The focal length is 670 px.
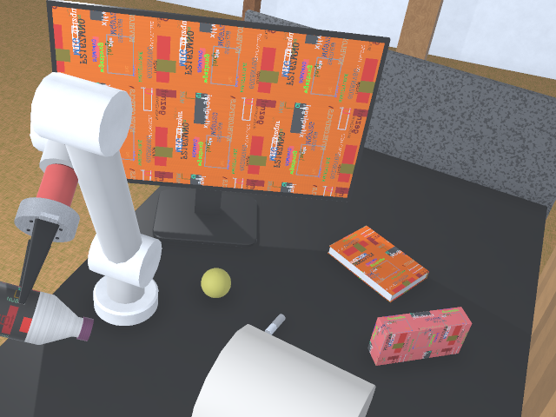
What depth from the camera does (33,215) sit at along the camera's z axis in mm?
873

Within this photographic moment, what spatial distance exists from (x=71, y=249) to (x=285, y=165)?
1.248 meters

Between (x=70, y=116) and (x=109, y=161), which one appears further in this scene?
(x=109, y=161)

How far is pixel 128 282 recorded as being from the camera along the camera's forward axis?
113.6 cm

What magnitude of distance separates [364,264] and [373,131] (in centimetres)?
48.6

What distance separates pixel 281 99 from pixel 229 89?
9.9 cm

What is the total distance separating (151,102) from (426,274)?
2.150 feet

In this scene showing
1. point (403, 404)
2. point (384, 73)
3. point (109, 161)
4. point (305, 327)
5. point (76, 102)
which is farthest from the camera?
point (384, 73)

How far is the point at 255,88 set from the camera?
4.110 feet

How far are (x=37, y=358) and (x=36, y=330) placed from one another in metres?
0.312

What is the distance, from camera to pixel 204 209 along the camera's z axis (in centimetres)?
144.3

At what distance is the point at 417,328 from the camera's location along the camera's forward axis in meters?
1.160

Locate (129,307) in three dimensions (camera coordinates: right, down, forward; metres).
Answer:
(-0.264, 0.176, 1.177)

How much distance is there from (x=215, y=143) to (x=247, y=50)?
8.28 inches

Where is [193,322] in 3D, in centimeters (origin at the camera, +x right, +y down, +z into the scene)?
(-15.5, 20.9, 121.6)

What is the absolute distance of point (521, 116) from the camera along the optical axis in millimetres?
1563

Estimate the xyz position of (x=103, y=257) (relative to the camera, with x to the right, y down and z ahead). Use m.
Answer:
(-0.293, 0.082, 1.117)

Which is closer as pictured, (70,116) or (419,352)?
(70,116)

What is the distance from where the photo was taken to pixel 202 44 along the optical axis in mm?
1196

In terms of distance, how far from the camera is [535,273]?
57.20 inches

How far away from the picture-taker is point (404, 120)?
1683 mm

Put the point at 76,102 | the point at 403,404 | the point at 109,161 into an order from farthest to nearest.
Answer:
the point at 403,404 > the point at 109,161 > the point at 76,102

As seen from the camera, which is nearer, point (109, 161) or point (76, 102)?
point (76, 102)
